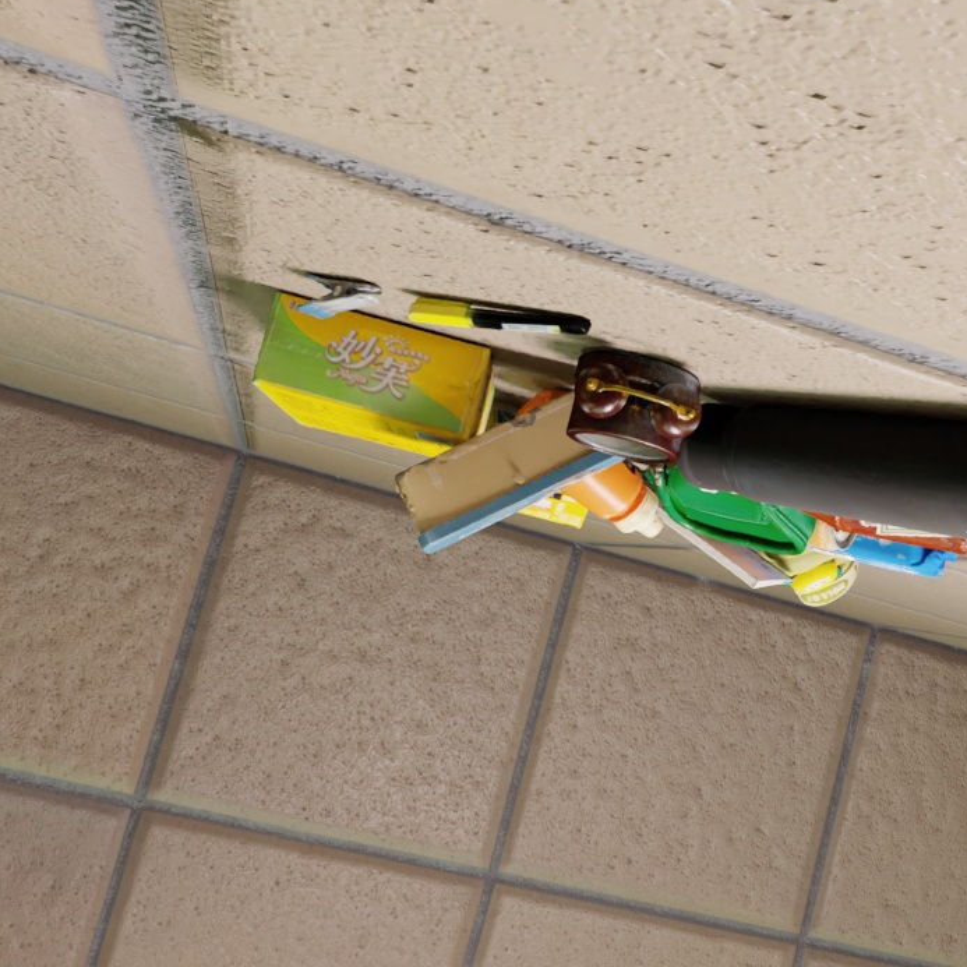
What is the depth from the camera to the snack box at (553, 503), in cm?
109.0
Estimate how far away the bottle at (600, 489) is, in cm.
100.9
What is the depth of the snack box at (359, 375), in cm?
98.1
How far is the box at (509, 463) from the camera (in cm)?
90.5
